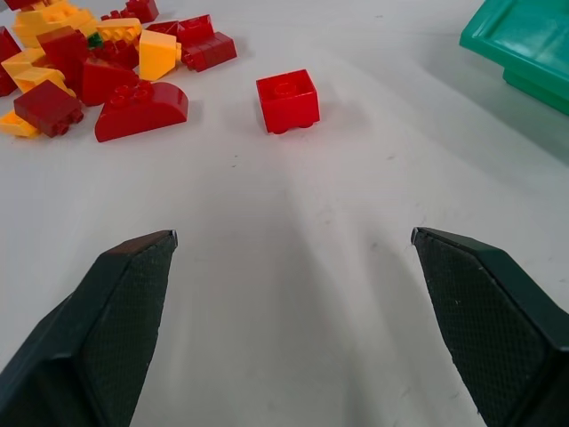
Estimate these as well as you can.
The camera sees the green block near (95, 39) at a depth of 29.8 centimetres.
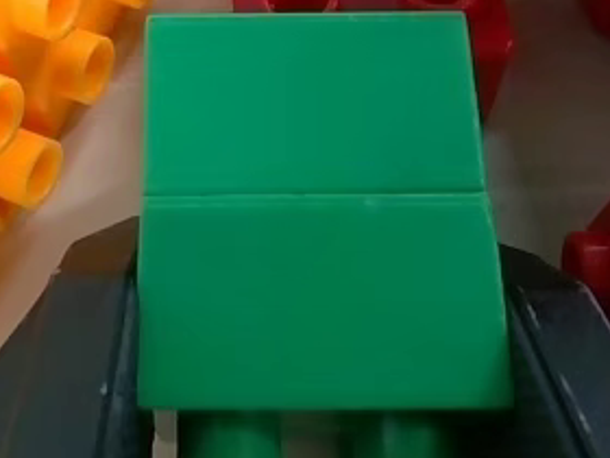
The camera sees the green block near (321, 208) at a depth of 8.0 centimetres.
